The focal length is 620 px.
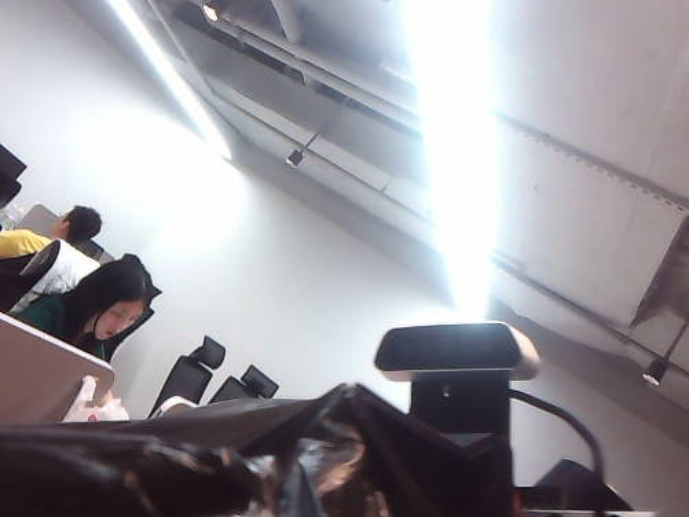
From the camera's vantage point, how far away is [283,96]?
5.493 metres

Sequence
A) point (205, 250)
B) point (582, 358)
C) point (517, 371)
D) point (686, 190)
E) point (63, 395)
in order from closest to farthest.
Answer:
point (517, 371)
point (63, 395)
point (686, 190)
point (582, 358)
point (205, 250)

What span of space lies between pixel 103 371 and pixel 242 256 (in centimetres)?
460.4

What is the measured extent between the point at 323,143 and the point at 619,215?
9.178ft

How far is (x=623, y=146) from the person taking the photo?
2.613 metres

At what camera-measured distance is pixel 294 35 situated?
4767 mm

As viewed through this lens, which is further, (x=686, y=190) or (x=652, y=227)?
(x=652, y=227)

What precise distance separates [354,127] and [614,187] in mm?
2708

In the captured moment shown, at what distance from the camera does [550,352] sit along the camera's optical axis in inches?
198.70

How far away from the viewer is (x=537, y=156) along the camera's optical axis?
3.059 meters

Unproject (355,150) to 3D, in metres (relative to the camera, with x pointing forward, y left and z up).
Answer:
(5.087, -0.091, 0.888)

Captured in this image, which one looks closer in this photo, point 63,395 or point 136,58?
point 63,395

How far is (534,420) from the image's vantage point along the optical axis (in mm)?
4799

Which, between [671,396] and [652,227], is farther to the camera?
[671,396]

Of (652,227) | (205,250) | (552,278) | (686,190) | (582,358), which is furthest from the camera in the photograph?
(205,250)

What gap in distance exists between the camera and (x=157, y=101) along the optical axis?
19.683 feet

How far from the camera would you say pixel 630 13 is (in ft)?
6.602

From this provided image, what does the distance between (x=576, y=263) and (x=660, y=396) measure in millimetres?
1747

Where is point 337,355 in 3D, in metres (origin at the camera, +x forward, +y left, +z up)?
(5.083, 0.056, -0.784)

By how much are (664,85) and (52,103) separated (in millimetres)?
4788

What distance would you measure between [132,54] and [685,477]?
226.97 inches

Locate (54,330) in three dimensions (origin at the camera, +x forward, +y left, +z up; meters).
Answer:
(2.032, 0.937, -0.232)

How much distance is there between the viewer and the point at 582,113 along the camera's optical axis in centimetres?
258.4
